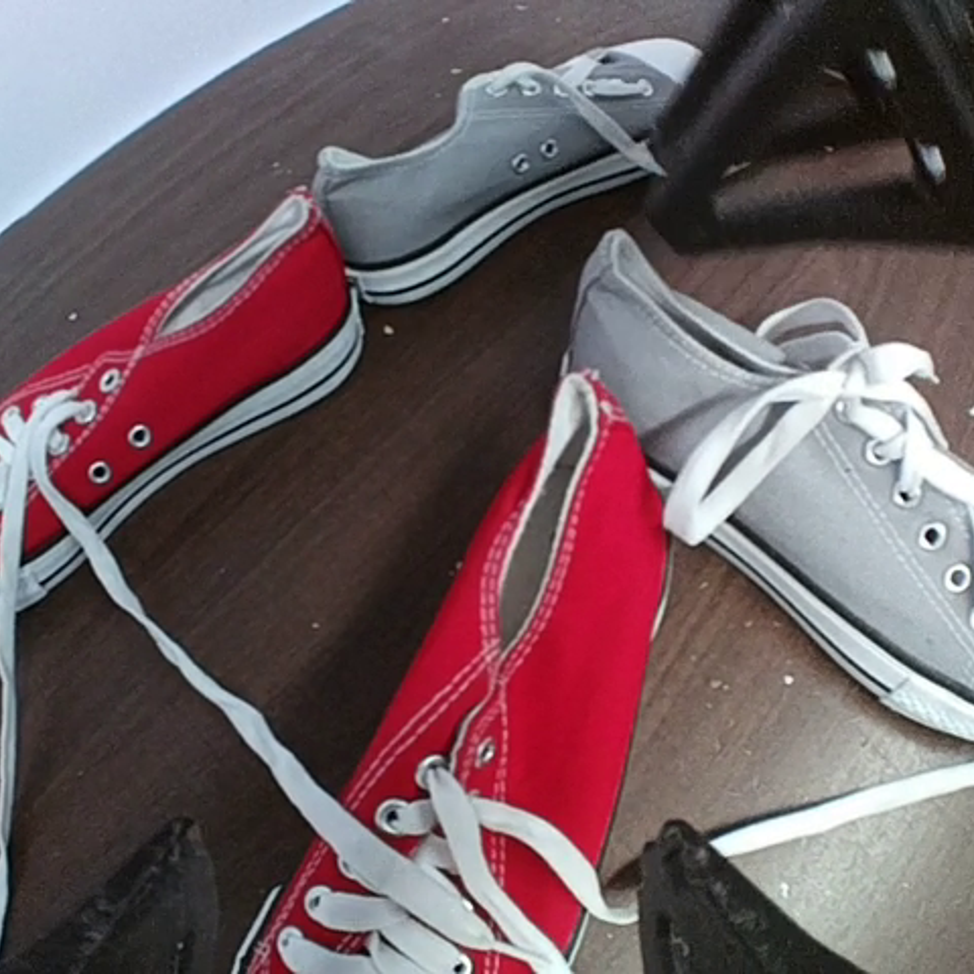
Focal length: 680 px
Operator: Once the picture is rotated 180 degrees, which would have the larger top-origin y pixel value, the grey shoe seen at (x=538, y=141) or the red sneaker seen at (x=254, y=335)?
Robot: The grey shoe
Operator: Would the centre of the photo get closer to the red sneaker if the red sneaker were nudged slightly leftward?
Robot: No
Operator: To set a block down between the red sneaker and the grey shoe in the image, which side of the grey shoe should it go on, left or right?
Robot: Left
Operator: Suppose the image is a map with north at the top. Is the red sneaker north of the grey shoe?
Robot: No
